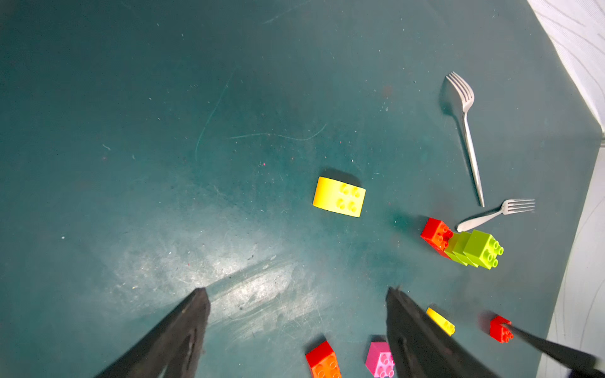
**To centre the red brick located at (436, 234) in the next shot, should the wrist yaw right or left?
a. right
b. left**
a.

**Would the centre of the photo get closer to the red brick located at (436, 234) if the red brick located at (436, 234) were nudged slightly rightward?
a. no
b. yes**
a.

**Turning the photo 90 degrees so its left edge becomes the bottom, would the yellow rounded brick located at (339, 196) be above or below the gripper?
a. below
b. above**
b.

